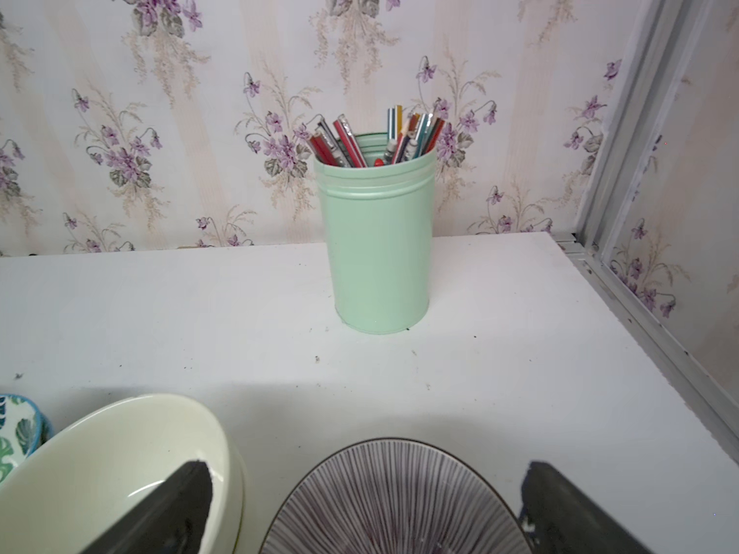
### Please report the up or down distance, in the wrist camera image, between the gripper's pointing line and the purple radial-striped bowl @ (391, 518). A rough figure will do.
Go 4 in down.

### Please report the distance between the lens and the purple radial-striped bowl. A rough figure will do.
Roughly 7 in.

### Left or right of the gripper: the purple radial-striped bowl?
That's right.

